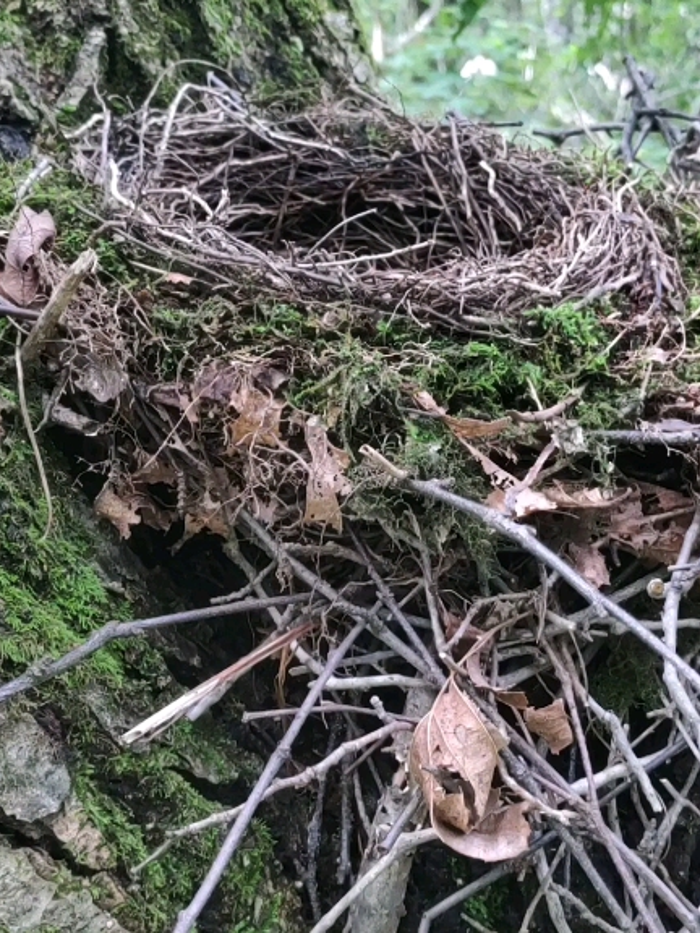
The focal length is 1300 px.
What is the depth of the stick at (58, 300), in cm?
45.3
